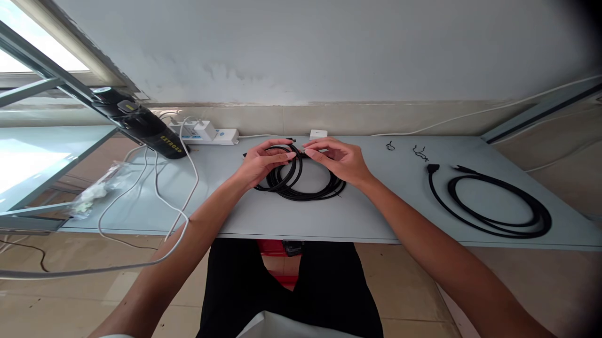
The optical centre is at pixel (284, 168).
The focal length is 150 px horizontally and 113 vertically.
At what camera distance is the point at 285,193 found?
1.156ft

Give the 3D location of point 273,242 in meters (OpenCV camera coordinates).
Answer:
(-0.038, 0.351, 0.532)

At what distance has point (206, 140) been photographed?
456 millimetres

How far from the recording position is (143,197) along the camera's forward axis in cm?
39.6

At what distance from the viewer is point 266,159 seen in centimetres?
28.3

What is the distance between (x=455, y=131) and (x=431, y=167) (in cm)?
24.5

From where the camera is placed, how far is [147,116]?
33.8cm

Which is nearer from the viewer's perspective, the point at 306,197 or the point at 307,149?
the point at 307,149

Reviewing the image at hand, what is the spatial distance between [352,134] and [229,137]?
1.286 feet

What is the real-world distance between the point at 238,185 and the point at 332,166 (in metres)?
0.184

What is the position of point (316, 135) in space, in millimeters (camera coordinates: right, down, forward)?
(100, -135, 455)

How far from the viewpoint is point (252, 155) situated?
1.019ft

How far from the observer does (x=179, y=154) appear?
0.453m

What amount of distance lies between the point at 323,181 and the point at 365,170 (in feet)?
0.348

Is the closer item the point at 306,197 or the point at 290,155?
the point at 290,155

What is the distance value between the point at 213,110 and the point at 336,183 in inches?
17.11

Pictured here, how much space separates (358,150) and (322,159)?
0.220 feet

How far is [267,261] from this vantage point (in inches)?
33.80

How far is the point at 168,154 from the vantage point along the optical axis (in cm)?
44.4

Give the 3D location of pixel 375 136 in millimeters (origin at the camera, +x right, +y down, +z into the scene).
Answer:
(293, -136, 477)
